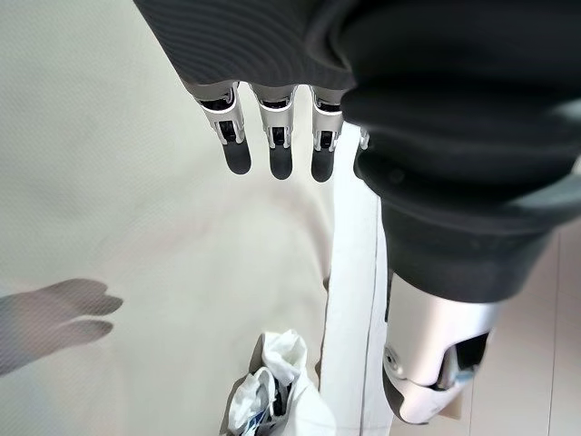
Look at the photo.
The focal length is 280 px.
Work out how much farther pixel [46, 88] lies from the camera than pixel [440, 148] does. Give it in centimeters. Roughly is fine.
17
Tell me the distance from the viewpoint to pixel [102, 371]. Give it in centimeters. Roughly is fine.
23
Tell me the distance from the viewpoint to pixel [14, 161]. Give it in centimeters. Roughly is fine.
21
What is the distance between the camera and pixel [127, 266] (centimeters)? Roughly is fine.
24
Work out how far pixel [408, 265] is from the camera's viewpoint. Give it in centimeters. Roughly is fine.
7
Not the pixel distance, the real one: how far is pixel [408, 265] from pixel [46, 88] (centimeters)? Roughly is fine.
29
